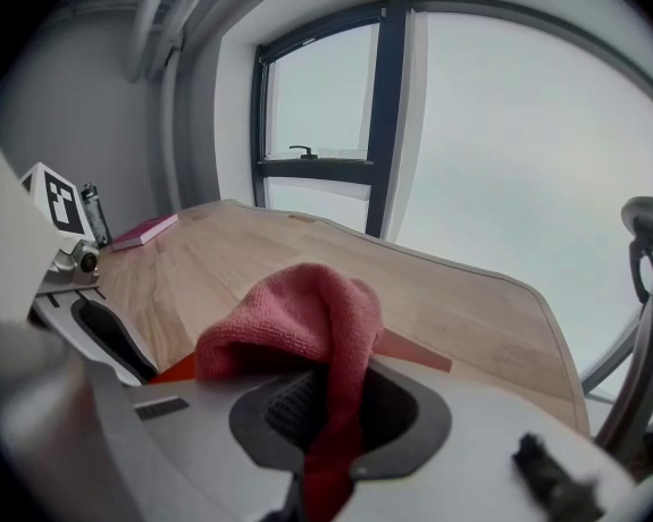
Query: The point at (x=210, y=368) and the point at (x=234, y=281): which of them is farther from the lens?
[A] the point at (x=234, y=281)
[B] the point at (x=210, y=368)
Result: A
Query: How far off is the point at (x=321, y=361) from whoever took this picture?
[A] 14.4 cm
[B] 8.0 cm
[C] 4.5 cm
Result: B
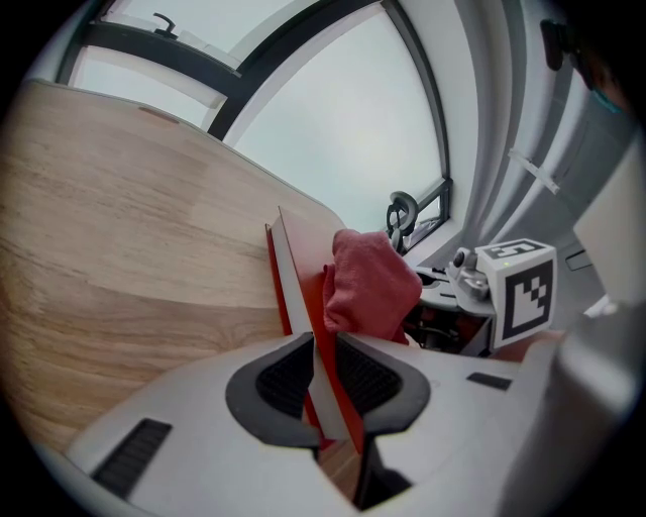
Query: The point at (x=418, y=237) and the point at (x=200, y=250): which of them is farther from the lens?
[A] the point at (x=200, y=250)
[B] the point at (x=418, y=237)
Result: B
Query: How far off is the point at (x=189, y=282) from whoever took this picture?
[A] 4.2 cm
[B] 19.8 cm
[C] 9.1 cm
[D] 1.9 cm
Result: C
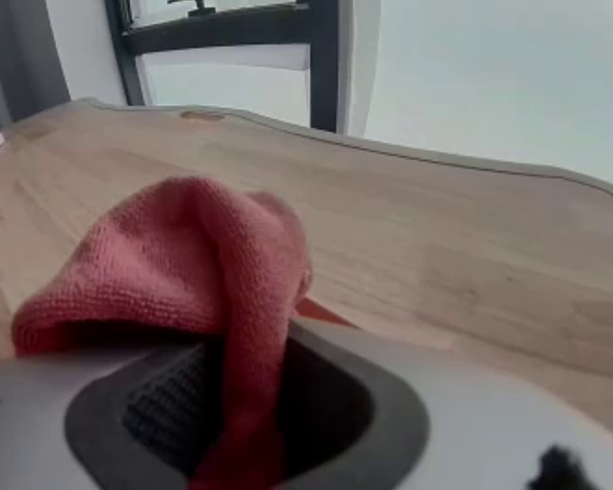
Query: The point at (x=0, y=116) and the point at (x=374, y=351): which of them is farther from the lens?
[A] the point at (x=0, y=116)
[B] the point at (x=374, y=351)
Result: A
Query: How far off is the point at (x=363, y=153) from whoever took this picture?
[A] 16.5 cm
[B] 34.1 cm
Result: B
